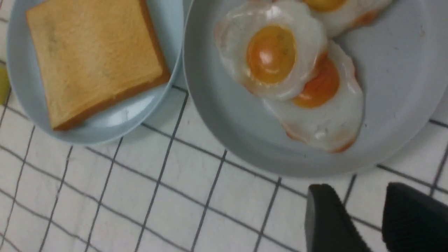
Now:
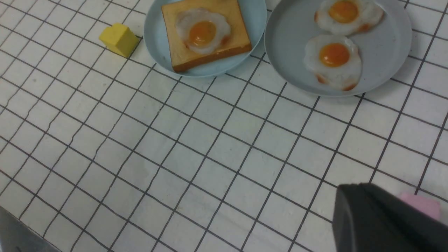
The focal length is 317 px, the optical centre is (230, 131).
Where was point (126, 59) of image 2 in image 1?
[4, 107]
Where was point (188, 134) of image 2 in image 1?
[101, 233]
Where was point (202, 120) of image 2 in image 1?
[116, 208]
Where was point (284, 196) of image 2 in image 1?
out of view
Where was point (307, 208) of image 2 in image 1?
out of view
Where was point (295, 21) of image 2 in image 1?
[237, 17]
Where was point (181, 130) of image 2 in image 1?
[89, 225]
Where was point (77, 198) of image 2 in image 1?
out of view
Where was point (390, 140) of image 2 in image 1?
hidden
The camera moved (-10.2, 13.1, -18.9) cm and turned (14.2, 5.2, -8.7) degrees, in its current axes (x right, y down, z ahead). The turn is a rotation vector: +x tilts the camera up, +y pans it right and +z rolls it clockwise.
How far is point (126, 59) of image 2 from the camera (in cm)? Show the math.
In image 1: (4, 107)
Lens distortion: small
Corrected for the turn = (4, 107) rotated by (-14.2, -5.2, 8.7) degrees = (-41, 148)
Shift in x = -41 - 126 = -167 px
Pixels from centre = -41 - 230 = -271 px
Depth = (focal length * move right - pixels from centre * move ahead) / shift = (317 * (-10.2) - (-271) * (-18.9)) / (-167) = (-3233.4 - 5121.9) / (-167) = -8355.3 / (-167) = 50.0 cm
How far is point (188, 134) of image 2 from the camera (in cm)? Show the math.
In image 1: (101, 233)
Lens distortion: small
Corrected for the turn = (101, 233) rotated by (-14.2, -5.2, 8.7) degrees = (25, 309)
Shift in y = 309 - 134 = 175 px
Pixels from centre = 309 - 131 = 178 px
Depth = (focal length * move down - pixels from centre * move ahead) / shift = (317 * 13.1 - 178 * (-18.9)) / 175 = (4152.7 - (-3364.2)) / 175 = 7516.9 / 175 = 43.0 cm
